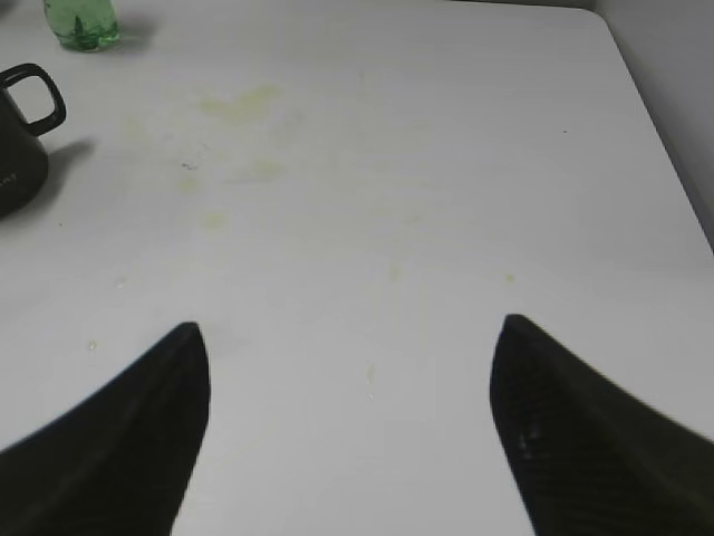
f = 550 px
offset from gripper axis to the handle: left by 9 in, up by 1 in
camera range to the handle: 15 in
approach-axis distance from the jaw tips to the black mug: 11 in
the black mug side relative to gripper (left/right): left
